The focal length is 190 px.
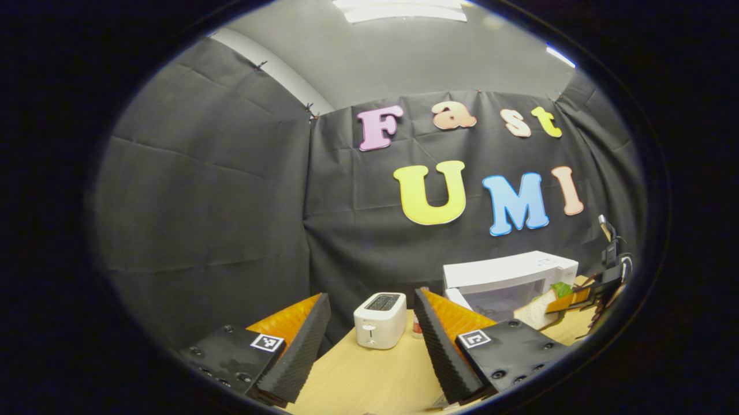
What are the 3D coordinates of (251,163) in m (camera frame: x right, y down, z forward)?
(-0.534, -0.239, 0.692)

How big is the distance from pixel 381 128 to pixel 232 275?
115.6cm

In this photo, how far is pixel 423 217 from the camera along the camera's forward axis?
804 millimetres

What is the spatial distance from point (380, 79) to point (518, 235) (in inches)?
104.68

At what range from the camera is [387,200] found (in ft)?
2.865

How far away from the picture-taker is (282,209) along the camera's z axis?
0.839m

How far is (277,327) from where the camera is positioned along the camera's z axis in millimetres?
81

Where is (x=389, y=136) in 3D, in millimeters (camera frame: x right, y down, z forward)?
(118, -485, 983)

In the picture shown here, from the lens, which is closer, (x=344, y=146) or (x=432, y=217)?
(x=432, y=217)

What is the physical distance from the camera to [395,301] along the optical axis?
53.7cm

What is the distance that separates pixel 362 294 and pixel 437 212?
1.897 feet

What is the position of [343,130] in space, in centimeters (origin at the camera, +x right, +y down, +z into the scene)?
(-16.5, -59.1, 109.5)

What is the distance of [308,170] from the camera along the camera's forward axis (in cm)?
107.0

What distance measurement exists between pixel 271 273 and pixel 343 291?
38.3cm

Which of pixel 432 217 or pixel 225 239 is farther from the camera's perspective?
pixel 432 217

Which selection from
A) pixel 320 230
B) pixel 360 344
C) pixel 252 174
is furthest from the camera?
pixel 320 230

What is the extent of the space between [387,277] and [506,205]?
0.682 m

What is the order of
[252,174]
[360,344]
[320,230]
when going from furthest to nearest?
[320,230] → [252,174] → [360,344]

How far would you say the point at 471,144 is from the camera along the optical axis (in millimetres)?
814

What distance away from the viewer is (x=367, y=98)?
2.409m

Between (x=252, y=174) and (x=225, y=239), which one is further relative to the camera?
(x=252, y=174)

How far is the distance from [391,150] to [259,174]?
2.251 feet

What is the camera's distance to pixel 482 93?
0.854 meters
